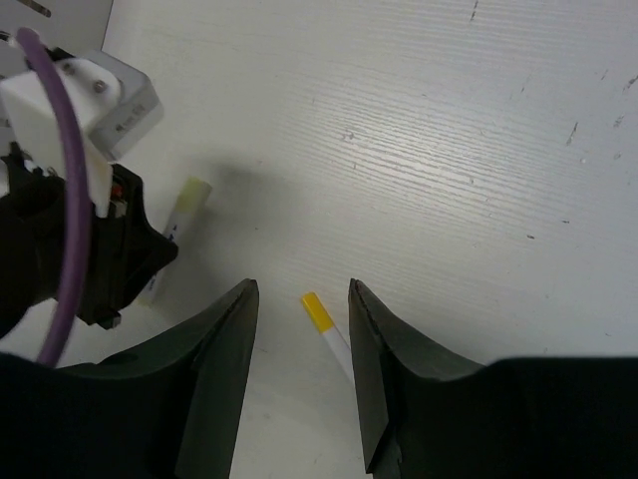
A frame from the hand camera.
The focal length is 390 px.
Comparing the spot at pixel x=374, y=419 and the spot at pixel x=237, y=125, the more distant object is the spot at pixel x=237, y=125.
Between the spot at pixel x=232, y=250 and the spot at pixel x=540, y=299, the nearer to the camera turns out to be the spot at pixel x=540, y=299.
The spot at pixel x=431, y=343 sits 8.9 cm from the camera.
